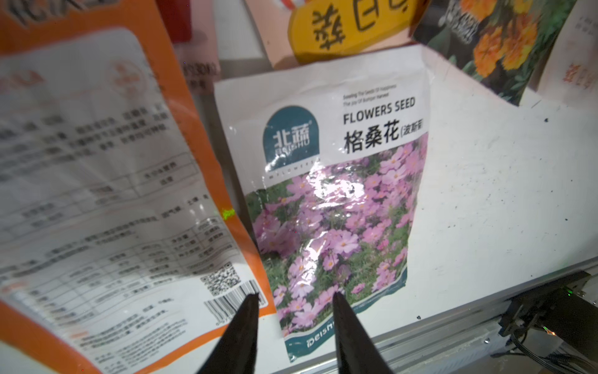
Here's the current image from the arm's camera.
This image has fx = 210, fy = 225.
<question>Say the depth of the surface at (x=142, y=290). In centimeters, please. Round it.</question>
<answer>10 centimeters</answer>
<question>Length of the straight line joining the surface at (x=461, y=346) and the surface at (x=225, y=332) in centimeters? Round it.</question>
<answer>36 centimeters</answer>
<question>i need the depth for the surface at (x=306, y=344)
In centimeters, please. Round it.</question>
<answer>14 centimeters</answer>
<question>Say the depth of the surface at (x=387, y=122). In centimeters, please. Round it.</question>
<answer>10 centimeters</answer>
<question>What's the depth to the surface at (x=467, y=355) in centimeters? Round it.</question>
<answer>30 centimeters</answer>
<question>I'd like the distance from the camera to the surface at (x=392, y=43). In centimeters, please. Round it.</question>
<answer>9 centimeters</answer>
<question>The surface at (x=225, y=332) or the surface at (x=461, y=346), which one's closer?</question>
<answer>the surface at (x=225, y=332)</answer>
